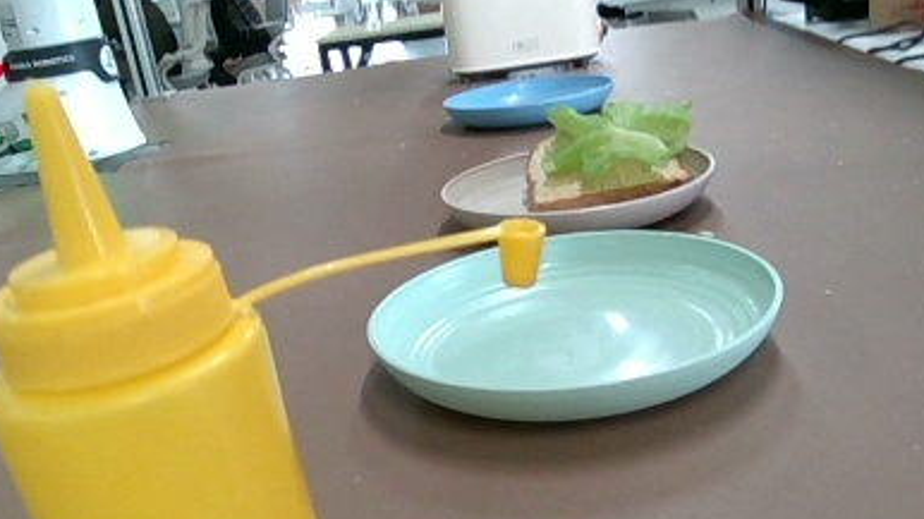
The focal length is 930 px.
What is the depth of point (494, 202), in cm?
70.7
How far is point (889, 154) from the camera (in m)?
0.707
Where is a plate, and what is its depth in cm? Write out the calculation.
Position in the image: (633, 319)
Edges: (370, 343), (776, 312)
Span in pixels = √((776 - 370)² + (343 - 312)²) = 407 px
Actual span ≈ 18.7 cm
Depth = focal length × actual span / span in pixels = 930 × 18.7 / 407 = 42.7 cm
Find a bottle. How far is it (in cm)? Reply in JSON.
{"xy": [132, 403], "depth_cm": 14.1}
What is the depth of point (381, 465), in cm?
38.0
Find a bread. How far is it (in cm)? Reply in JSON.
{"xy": [554, 192], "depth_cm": 65.1}
